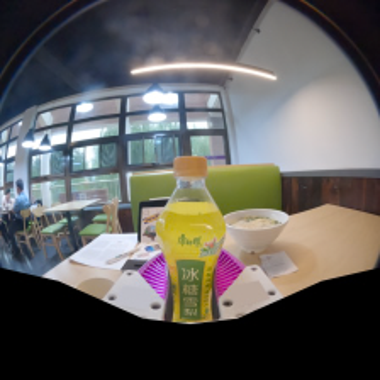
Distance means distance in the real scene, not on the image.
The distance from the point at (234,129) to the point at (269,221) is 2.8 meters.
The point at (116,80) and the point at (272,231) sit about 3.5 meters from each other.
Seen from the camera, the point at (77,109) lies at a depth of 2.3 meters.
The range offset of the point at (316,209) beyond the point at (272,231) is 0.3 meters.
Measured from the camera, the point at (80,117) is 2.3 meters away.
